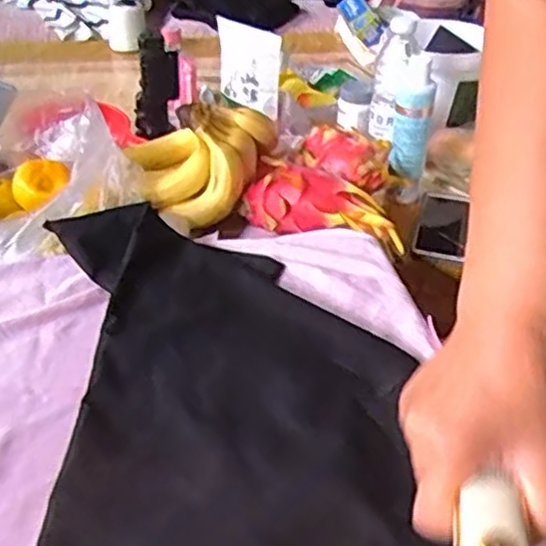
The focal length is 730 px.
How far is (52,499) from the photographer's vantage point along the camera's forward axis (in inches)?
19.41

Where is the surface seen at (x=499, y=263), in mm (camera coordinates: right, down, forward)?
(124, -6, 401)

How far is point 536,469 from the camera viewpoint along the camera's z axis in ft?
1.240

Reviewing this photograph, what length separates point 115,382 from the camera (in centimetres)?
57.8

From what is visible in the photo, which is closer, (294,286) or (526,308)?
(526,308)

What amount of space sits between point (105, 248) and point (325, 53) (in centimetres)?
94.7

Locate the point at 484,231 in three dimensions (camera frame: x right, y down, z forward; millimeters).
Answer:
(119, -24, 410)

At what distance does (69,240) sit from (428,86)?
47.8 centimetres

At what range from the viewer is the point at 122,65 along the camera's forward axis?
4.448 ft

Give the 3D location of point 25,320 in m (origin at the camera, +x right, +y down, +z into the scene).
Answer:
(-0.224, 0.042, 0.657)

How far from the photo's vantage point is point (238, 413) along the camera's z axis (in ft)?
1.869

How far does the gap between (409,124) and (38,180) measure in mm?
457

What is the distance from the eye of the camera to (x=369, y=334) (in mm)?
648

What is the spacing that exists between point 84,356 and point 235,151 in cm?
31.6

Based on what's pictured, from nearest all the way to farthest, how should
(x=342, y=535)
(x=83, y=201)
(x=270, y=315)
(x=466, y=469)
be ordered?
(x=466, y=469) < (x=342, y=535) < (x=270, y=315) < (x=83, y=201)

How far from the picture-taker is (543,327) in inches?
15.33

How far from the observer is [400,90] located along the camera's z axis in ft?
2.950

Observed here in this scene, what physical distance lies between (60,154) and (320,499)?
53.9 cm

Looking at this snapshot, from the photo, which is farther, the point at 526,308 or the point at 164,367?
the point at 164,367

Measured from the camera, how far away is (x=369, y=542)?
1.570 ft

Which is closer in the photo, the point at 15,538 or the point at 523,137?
the point at 523,137

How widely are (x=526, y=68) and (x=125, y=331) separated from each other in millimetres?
384

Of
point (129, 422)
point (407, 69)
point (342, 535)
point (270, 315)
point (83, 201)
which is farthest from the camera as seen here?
point (407, 69)
